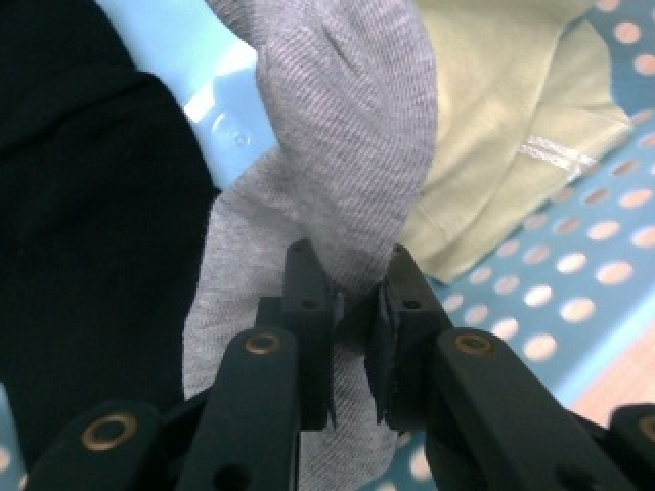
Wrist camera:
Q: How far is the spot at pixel [324, 279] from where the picture was taken? In millimetres, please. Roughly is fine. Use a full sentence.
A: Along the camera's viewing axis, the spot at pixel [324, 279] is 90 mm out.
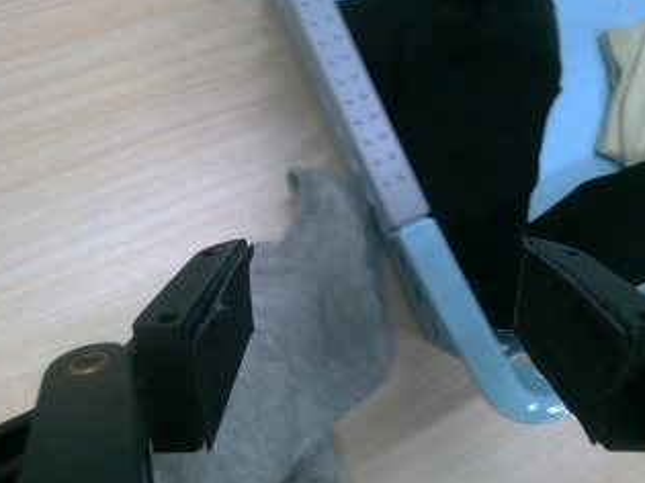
Q: How far is the spot at pixel [639, 172] from where the picture was taken? In millimetres, please. Roughly is fine. Use a full sentence.
A: Along the camera's viewing axis, the spot at pixel [639, 172] is 205 mm out.
